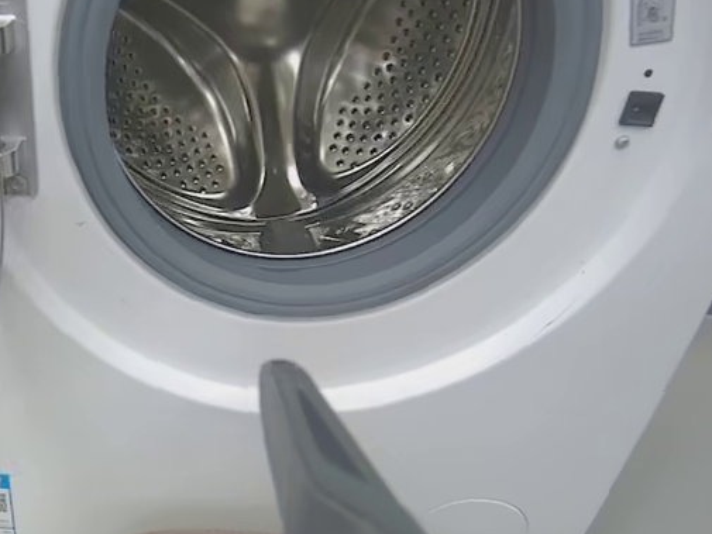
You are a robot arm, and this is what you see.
[request] I'm trying to figure out if the point at (612, 244) or the point at (313, 192) is closer to the camera. Which? Format: JSON
[reply] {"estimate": "point at (612, 244)"}
[request] What's the camera depth reading for the point at (372, 406)? (Unit: m) Format: JSON
[reply] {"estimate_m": 0.567}
[request] Relative to the camera, is the point at (680, 327) farther off than the point at (688, 386)? Format: JSON
[reply] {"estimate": false}
[request] Estimate the camera's range to the point at (88, 357). (Unit: m) Format: JSON
[reply] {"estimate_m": 0.496}
[request] Depth of the point at (16, 188) from the viewer? (Unit: m) Format: JSON
[reply] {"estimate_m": 0.443}
[request] need distance the point at (688, 386) to the point at (88, 357)
(Unit: m) Format: JSON
[reply] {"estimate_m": 0.931}
